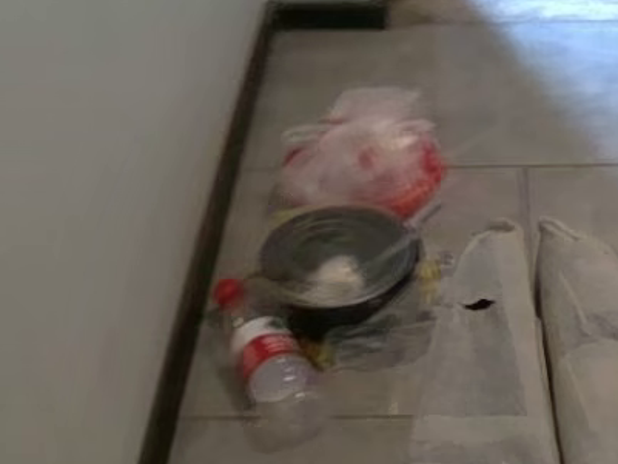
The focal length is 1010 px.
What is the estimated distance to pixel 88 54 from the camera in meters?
0.846

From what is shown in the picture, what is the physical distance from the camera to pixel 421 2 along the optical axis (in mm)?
1621

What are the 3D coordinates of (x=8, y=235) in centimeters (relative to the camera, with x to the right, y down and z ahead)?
(-19.4, 0.3, 69.2)

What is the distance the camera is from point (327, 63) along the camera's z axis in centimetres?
150.3

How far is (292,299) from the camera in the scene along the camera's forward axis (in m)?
1.014

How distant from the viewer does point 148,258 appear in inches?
38.59

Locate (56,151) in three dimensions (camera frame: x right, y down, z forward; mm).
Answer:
(-182, -58, 777)

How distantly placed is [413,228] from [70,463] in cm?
54.8

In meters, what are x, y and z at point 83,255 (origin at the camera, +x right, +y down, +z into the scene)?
(-0.173, 0.020, 0.823)

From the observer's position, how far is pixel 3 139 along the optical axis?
0.693 meters

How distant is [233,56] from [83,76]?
1.693 feet

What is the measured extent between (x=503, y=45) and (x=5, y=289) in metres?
0.996

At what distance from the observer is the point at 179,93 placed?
3.605ft

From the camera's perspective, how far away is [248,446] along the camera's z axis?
0.967 metres

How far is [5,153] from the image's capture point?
0.697 metres

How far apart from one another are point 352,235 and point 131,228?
0.259 m

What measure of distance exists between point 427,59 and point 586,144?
308 mm

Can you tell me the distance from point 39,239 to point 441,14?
99.3cm
